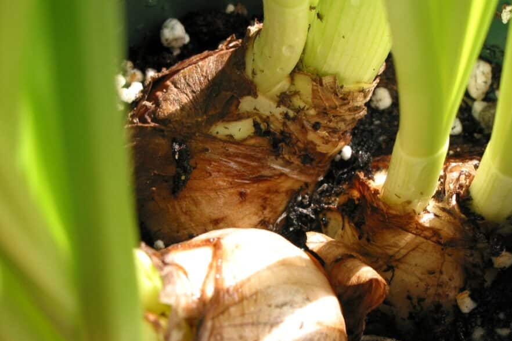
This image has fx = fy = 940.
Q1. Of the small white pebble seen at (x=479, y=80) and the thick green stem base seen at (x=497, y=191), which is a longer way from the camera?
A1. the small white pebble

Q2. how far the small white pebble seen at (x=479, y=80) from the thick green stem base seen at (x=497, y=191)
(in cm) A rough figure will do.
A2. 6 centimeters

